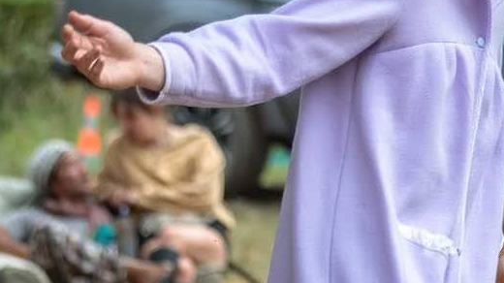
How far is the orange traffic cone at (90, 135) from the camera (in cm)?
1897.3
